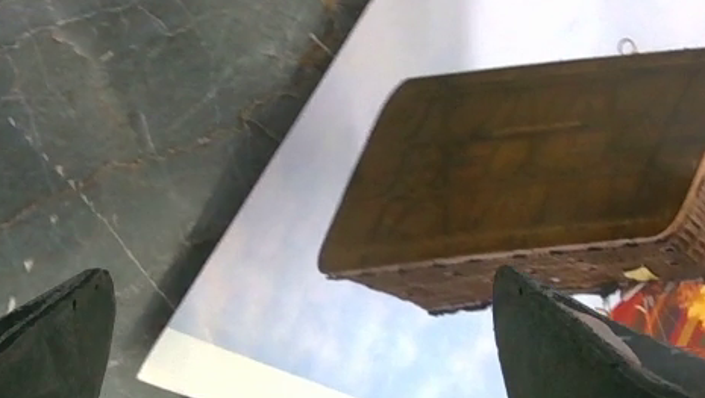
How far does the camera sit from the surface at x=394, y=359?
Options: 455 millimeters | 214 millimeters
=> 214 millimeters
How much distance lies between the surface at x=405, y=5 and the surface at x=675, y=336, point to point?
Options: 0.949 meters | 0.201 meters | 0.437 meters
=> 0.201 meters
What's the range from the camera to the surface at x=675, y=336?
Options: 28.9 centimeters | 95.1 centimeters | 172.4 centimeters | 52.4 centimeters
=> 28.9 centimeters
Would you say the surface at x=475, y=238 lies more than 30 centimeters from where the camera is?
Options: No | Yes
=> No
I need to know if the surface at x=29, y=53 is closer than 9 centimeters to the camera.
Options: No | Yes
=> No
